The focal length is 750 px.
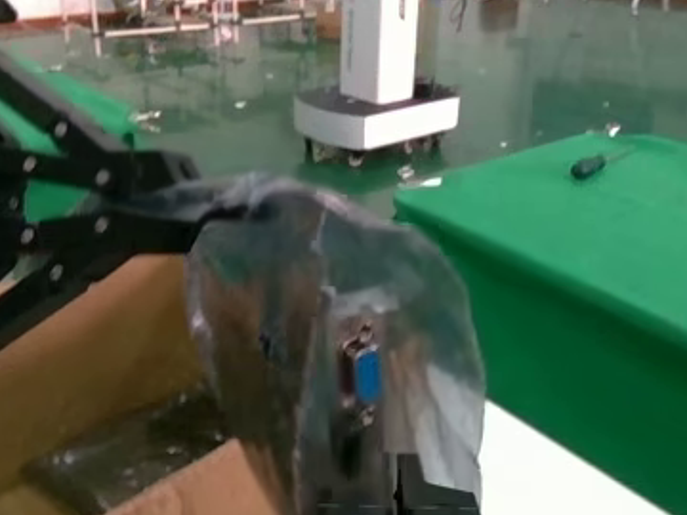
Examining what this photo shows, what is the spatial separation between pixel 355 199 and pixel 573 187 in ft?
5.913

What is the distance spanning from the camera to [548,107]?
13.502 feet

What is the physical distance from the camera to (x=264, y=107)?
4.099 m

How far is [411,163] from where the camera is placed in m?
3.301

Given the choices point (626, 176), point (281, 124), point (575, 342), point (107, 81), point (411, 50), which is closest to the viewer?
point (575, 342)

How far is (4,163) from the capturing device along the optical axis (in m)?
0.275

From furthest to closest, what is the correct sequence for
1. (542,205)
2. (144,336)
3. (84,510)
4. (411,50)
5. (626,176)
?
(411,50) → (626,176) → (542,205) → (144,336) → (84,510)

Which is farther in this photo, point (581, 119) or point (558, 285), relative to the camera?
point (581, 119)

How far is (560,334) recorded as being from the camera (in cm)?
94.4

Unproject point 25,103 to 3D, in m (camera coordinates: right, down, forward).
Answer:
(-0.120, -0.058, 0.280)

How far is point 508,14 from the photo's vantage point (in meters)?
6.428

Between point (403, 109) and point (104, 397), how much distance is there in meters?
2.699

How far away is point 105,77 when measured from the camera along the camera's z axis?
461.0 centimetres

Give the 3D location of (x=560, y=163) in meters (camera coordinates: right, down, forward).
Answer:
(0.373, -0.163, 1.277)

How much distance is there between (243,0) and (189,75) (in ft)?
5.867

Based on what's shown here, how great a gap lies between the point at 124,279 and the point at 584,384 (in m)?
0.602

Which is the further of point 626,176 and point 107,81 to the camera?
point 107,81

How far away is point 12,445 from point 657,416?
673 mm

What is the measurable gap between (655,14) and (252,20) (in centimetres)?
361.0

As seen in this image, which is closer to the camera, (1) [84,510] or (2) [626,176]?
(1) [84,510]

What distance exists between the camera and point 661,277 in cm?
91.3

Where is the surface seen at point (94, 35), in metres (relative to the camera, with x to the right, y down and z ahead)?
(-1.854, -1.655, 5.468)

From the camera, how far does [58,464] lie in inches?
22.13
